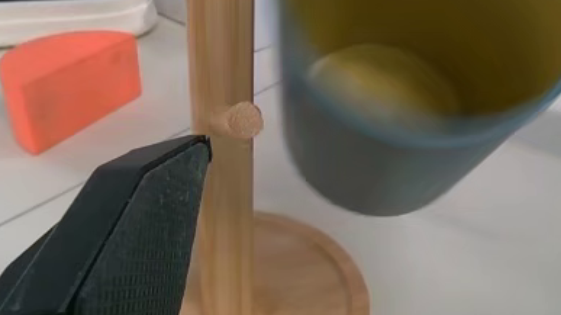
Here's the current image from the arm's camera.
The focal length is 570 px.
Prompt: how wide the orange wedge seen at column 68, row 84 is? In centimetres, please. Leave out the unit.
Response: 6.4

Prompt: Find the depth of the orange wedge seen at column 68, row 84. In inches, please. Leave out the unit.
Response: 14.2

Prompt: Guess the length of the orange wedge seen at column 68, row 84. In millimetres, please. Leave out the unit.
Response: 93

